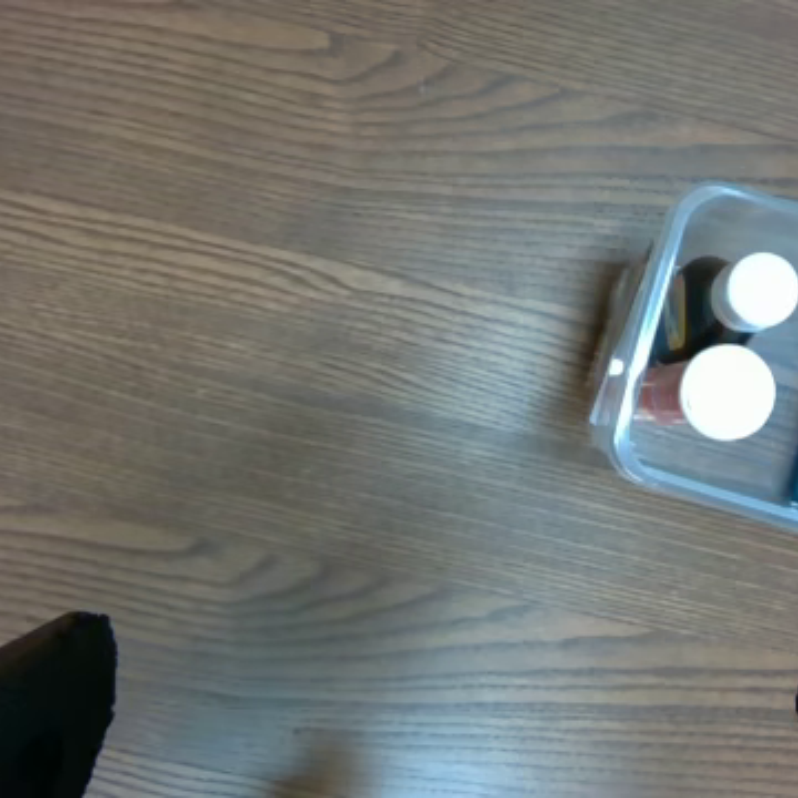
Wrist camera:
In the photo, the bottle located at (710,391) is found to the right of the gripper.
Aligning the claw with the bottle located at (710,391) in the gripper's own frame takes 9.3 centimeters to the right and 4.0 centimeters down.
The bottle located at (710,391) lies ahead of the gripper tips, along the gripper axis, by 16.6 centimeters.
